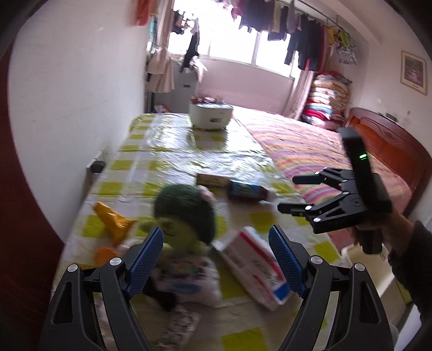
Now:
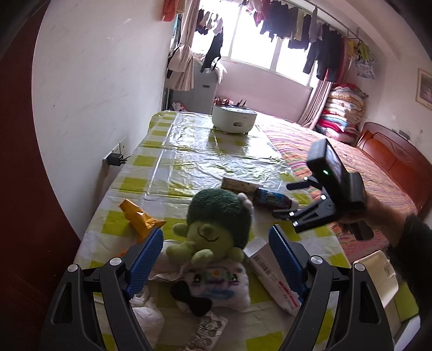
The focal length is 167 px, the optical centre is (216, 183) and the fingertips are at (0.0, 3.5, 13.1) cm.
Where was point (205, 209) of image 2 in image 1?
[163, 203]
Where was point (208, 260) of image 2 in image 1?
[167, 254]
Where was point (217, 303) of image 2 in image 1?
[184, 298]
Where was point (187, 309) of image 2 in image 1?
[157, 304]
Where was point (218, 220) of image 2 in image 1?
[176, 214]
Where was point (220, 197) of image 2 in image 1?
[177, 191]
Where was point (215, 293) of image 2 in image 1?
[179, 288]
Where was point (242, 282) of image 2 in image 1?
[208, 276]
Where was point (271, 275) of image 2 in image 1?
[244, 268]
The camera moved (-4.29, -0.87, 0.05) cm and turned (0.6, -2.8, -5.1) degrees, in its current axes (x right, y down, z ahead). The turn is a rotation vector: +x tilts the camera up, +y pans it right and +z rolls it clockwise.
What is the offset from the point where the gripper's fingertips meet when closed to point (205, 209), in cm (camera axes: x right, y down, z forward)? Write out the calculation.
In image 1: (163, 203)
Lens distortion: small
With the camera's turn undone = (163, 203) rotated by (-0.6, 2.8, 5.1) degrees = (170, 200)
Disparity in x = 170 - 205 = -35 px
Pixels from centre = 170 - 216 = -46 px
Depth = (focal length × move right - pixels from centre × move ahead) / disparity = (167 × (-4.29) - (-46) × 0.05) / (-35) = (-716.43 - (-2.3)) / (-35) = -714.13 / (-35) = 20.4 cm
Right of the camera = (x - centre x) × depth / focal length = (205 - 216) × 20.4 / 167 = -1.3 cm
Down from the camera = (y - centre y) × depth / focal length = (209 - 183) × 20.4 / 167 = 3.2 cm
From the fingertips = (right, down, depth) - fingertips = (-1.3, 3.2, 20.4) - (0.0, 3.5, 13.1) = (-1.3, -0.3, 7.3) cm
Between the fingers? no
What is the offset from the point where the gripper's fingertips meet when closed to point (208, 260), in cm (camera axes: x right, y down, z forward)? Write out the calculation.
In image 1: (167, 254)
Lens distortion: too large to triangulate
Depth by eye ≈ 15.7 cm
Right of the camera ≈ -0.8 cm
Down from the camera ≈ 7.8 cm
From the fingertips = (right, down, depth) - fingertips = (-0.8, 7.8, 15.7) - (0.0, 3.5, 13.1) = (-0.8, 4.3, 2.6) cm
Between the fingers? no
